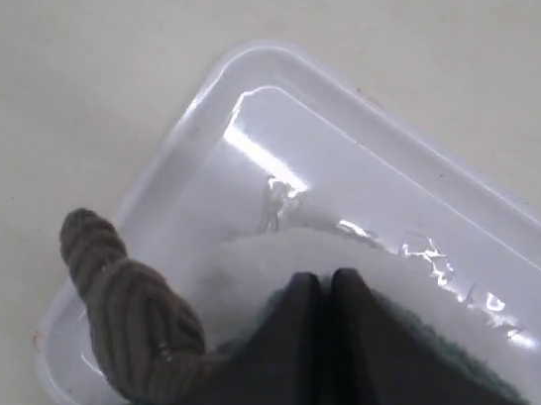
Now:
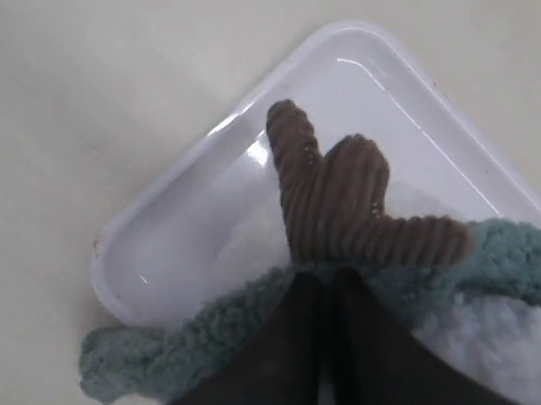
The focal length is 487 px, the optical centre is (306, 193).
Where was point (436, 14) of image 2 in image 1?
[349, 11]
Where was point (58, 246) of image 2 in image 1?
[0, 348]
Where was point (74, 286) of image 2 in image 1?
[24, 387]
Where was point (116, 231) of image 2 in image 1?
[53, 321]
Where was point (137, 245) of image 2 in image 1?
[77, 332]
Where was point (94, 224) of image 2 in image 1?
[30, 318]
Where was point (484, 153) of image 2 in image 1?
[439, 154]
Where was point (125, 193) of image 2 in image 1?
[54, 280]
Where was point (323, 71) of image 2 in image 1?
[237, 104]
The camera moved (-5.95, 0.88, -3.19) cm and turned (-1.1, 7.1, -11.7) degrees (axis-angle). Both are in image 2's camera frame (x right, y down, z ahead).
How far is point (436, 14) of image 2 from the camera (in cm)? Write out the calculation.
Match in image 1: (349, 11)
Lens distortion: small
Without the rotation = (349, 11) rotated by (1.1, -7.1, 11.7) degrees = (326, 8)
Shift in x = 326 − 436 = -110 px
Pixels from centre = 326 − 306 = 20 px
Depth = (focal length × move right − pixels from centre × move ahead) / shift = (487 × (-5.95) − 20 × (-3.19)) / (-110) = (-2897.65 − (-63.8)) / (-110) = -2833.85 / (-110) = 25.8 cm
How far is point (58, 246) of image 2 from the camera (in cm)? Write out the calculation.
Match in image 1: (0, 348)
Lens distortion: small
Without the rotation = (0, 348) rotated by (1.1, -7.1, 11.7) degrees = (-117, 275)
Shift in x = -117 − 58 = -175 px
Pixels from centre = -117 − 306 = -423 px
Depth = (focal length × move right − pixels from centre × move ahead) / shift = (487 × (-5.95) − (-423) × (-3.19)) / (-175) = (-2897.65 − 1349.37) / (-175) = -4247.02 / (-175) = 24.3 cm
